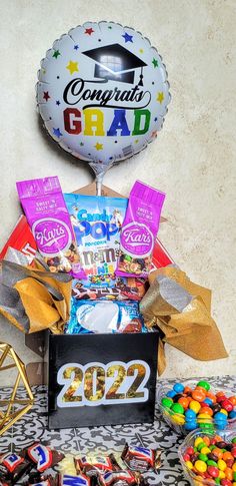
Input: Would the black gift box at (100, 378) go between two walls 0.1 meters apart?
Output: Nope.
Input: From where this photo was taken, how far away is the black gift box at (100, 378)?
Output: 143 centimeters.
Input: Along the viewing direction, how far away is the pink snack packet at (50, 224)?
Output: 146 centimeters.
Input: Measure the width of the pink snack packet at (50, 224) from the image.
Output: 6 centimeters.
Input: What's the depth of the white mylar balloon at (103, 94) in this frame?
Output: 138 centimeters.
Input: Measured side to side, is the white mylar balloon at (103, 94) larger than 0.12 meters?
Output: Yep.
